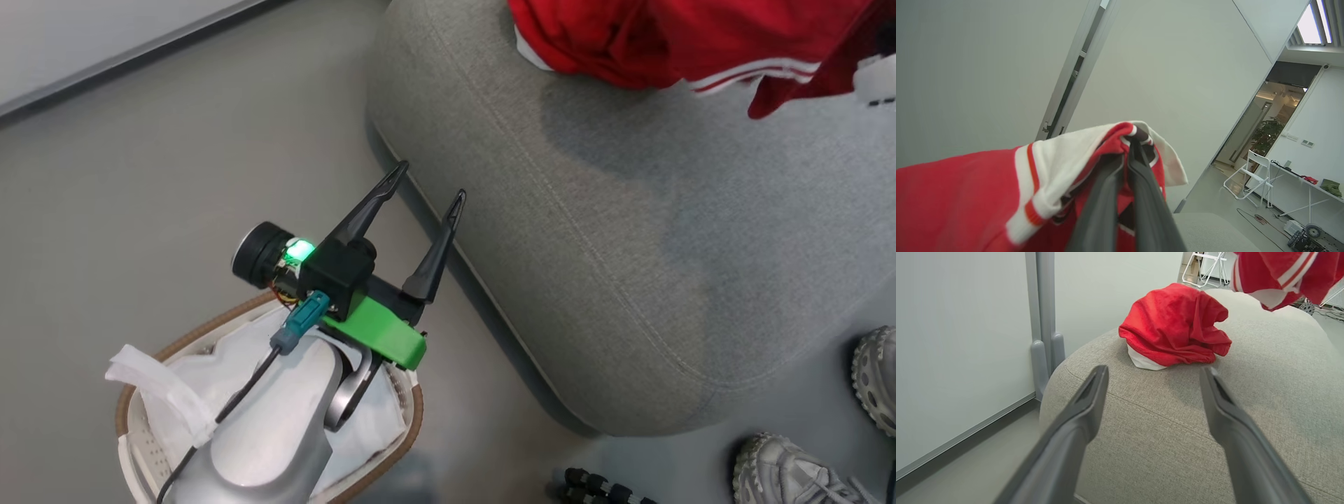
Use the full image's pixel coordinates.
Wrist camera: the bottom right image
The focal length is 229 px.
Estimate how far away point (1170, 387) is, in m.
0.317
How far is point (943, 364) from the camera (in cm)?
41.5
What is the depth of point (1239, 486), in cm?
6.6
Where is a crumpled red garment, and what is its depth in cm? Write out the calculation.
Location: (1175, 325)
Endpoints: (1119, 332), (1226, 318)
Size in the image = sqrt((1226 - 1119)^2 + (332 - 318)^2) = 108 px
True size ≈ 16.3 cm
Depth = focal length * true size / size in the image = 229 * 16.3 / 108 = 34.6 cm
